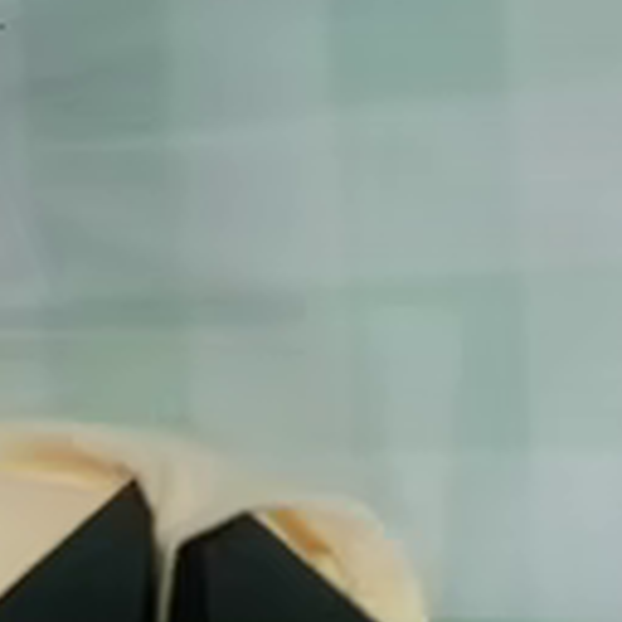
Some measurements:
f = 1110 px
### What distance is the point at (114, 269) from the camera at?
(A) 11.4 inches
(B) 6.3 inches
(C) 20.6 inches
(A)

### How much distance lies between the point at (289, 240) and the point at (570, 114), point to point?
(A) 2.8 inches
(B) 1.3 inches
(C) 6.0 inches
(A)

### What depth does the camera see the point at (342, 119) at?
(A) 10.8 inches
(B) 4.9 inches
(A)

